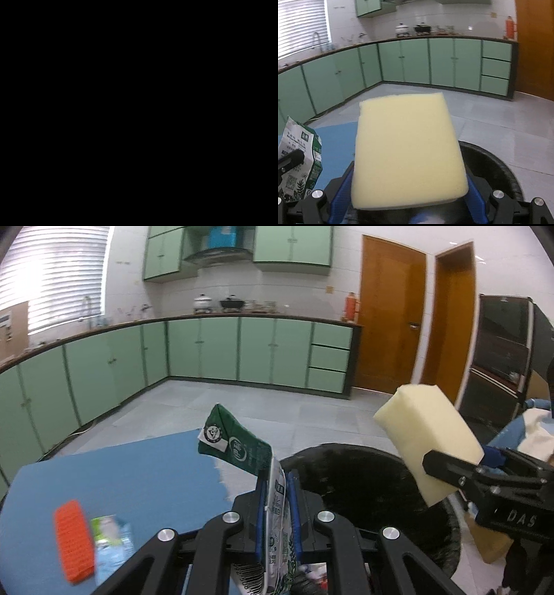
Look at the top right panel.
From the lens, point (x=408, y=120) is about 11 centimeters away.
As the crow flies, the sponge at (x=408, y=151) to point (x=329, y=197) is 6 centimeters.
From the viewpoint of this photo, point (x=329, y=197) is 7 centimeters away.
